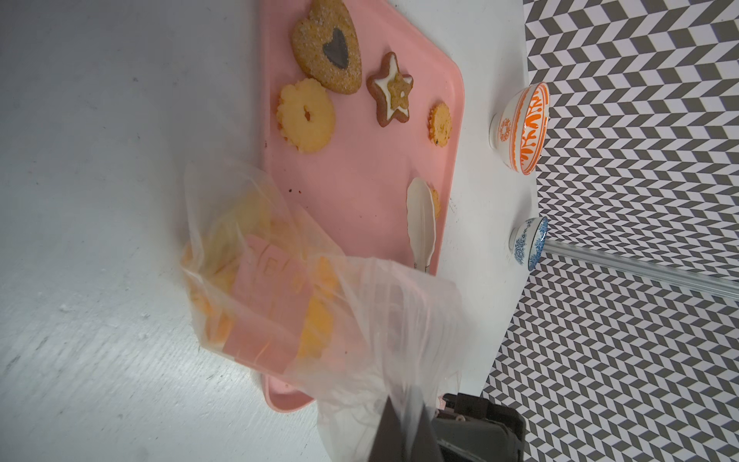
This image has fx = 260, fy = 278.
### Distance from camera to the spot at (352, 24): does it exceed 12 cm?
Yes.

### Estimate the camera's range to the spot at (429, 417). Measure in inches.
About 3.0 in from the camera.

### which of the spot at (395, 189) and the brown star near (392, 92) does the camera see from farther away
The spot at (395, 189) is further.

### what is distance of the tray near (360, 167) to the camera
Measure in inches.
It's 9.5 in away.

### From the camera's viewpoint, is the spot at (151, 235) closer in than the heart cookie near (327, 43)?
Yes.

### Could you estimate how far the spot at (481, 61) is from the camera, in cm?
Maybe 36.3 cm.

